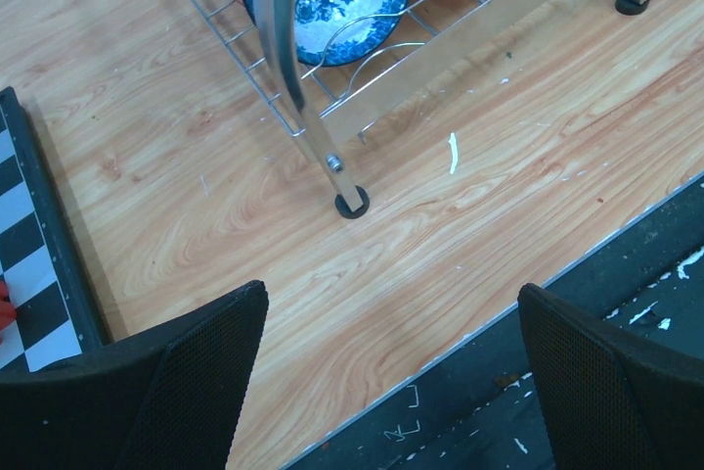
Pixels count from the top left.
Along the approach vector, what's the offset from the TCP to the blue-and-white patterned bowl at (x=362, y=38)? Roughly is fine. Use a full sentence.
Moving straight along its axis, the tool tip reaches the level of the blue-and-white patterned bowl after 22 cm.

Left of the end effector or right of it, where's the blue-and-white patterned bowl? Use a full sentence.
To center on the blue-and-white patterned bowl, the arm must translate left.

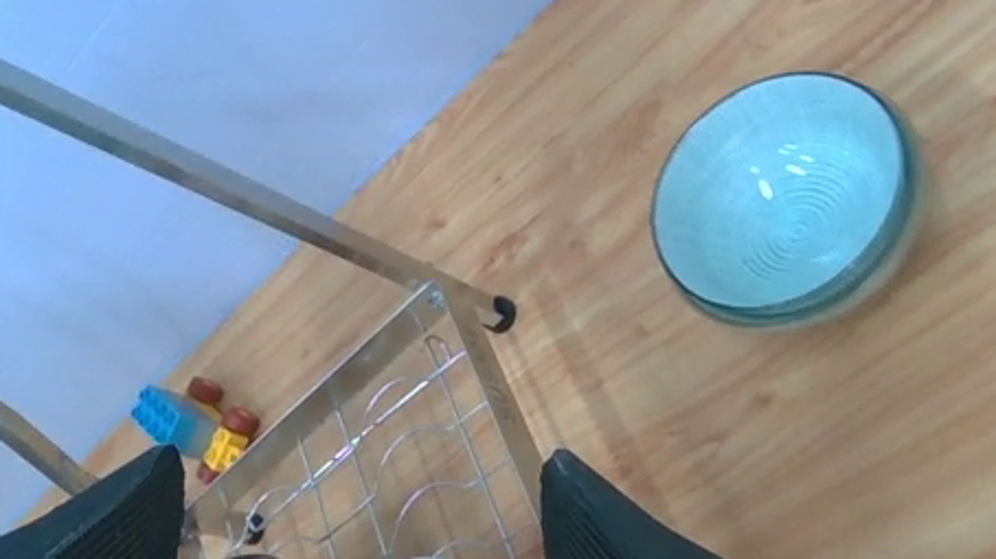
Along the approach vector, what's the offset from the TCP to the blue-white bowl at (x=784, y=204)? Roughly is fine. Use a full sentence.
Moving straight along its axis, the tool tip reaches the level of the blue-white bowl at (x=784, y=204) after 24 cm.

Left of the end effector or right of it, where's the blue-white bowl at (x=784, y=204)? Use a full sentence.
To center on the blue-white bowl at (x=784, y=204), the arm must translate right.

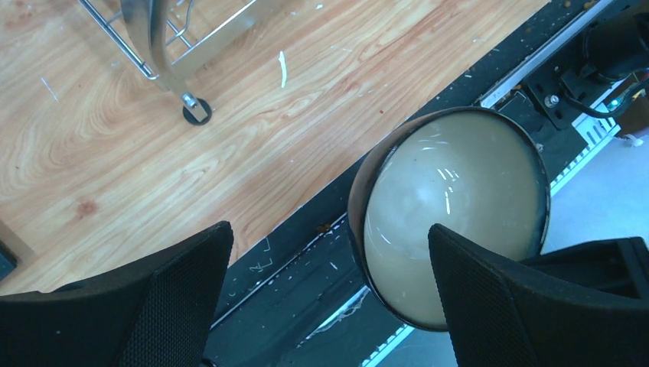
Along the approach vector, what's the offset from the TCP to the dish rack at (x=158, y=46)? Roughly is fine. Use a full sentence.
Moving straight along its axis, the tool tip reaches the level of the dish rack after 7 cm.

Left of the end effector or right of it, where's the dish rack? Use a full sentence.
To center on the dish rack, the arm must translate left.

